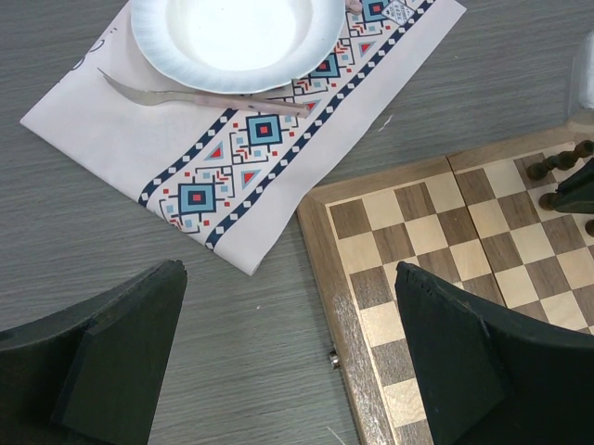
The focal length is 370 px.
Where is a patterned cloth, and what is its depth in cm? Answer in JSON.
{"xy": [225, 175], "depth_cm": 34.6}
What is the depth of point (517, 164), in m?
0.328
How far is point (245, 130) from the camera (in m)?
0.361
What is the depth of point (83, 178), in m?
0.351
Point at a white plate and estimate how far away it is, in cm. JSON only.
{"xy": [229, 46], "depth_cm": 37.0}
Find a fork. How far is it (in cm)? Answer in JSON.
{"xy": [139, 96], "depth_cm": 36.1}
